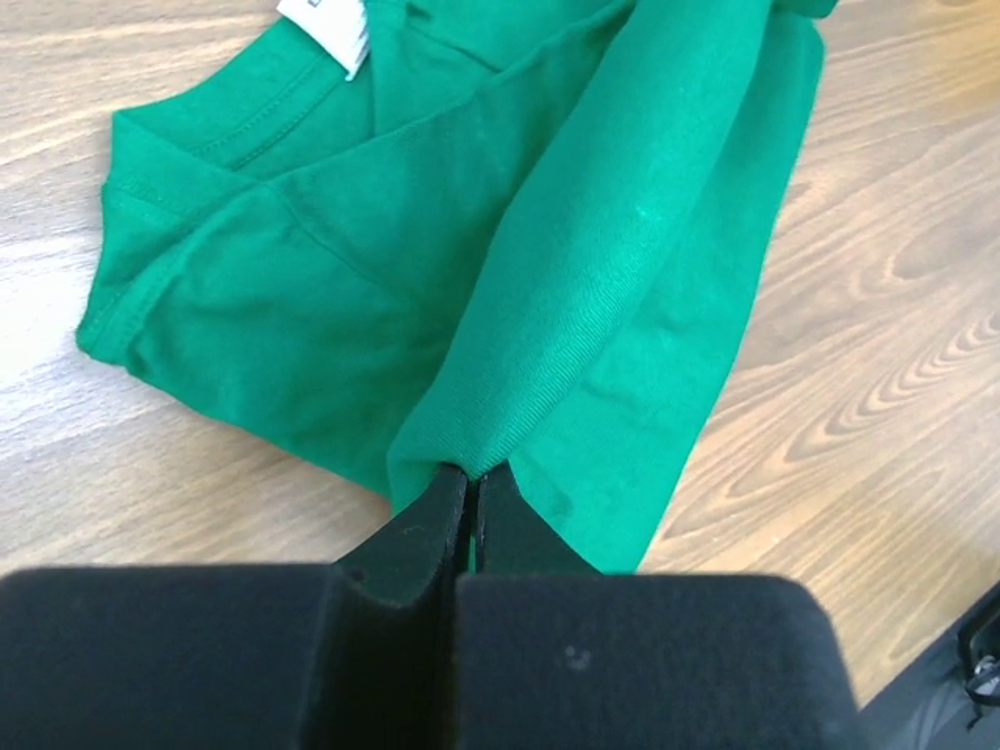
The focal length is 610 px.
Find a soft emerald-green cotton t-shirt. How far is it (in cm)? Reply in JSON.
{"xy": [432, 253], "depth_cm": 22.6}
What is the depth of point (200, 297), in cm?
19.5
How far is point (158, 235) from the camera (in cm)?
18.9
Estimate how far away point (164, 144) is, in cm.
18.8
